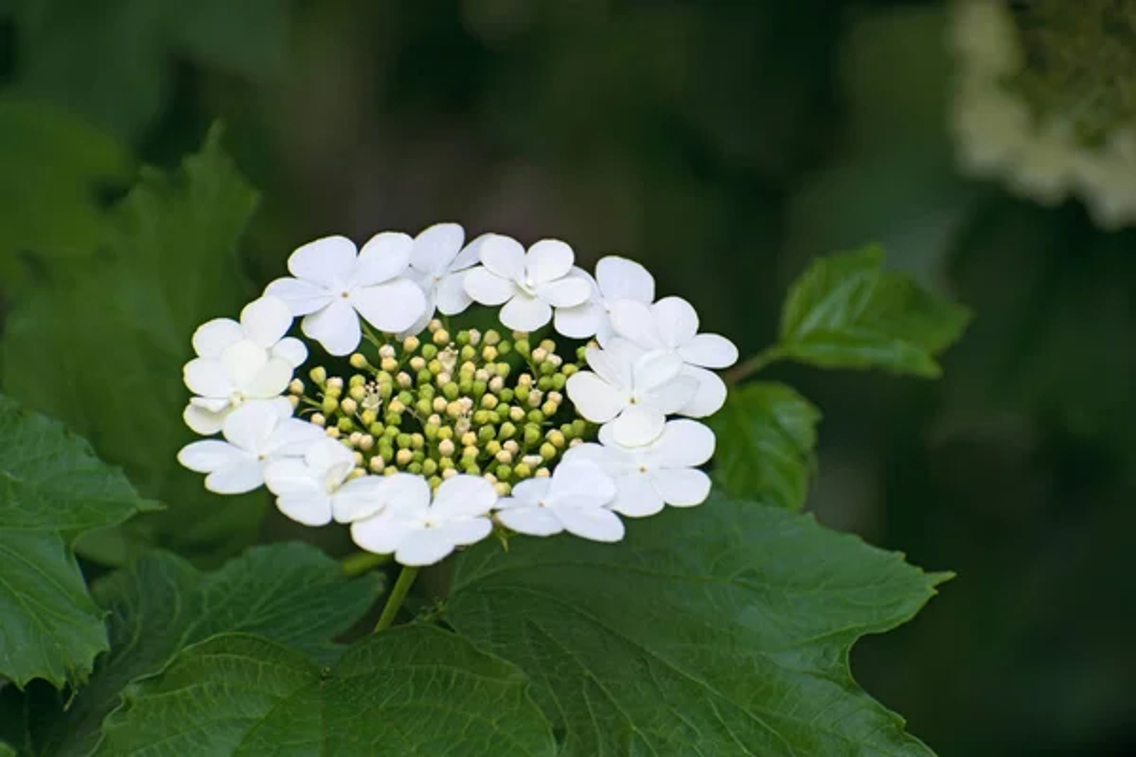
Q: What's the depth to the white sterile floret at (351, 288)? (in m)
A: 0.304 metres
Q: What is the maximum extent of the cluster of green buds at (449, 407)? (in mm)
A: 43 millimetres
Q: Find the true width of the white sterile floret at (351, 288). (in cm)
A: 2.2 centimetres
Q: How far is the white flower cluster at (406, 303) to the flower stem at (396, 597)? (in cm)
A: 4.2 centimetres
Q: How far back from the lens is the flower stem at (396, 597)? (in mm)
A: 304 millimetres
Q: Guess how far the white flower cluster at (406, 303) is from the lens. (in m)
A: 0.302 metres
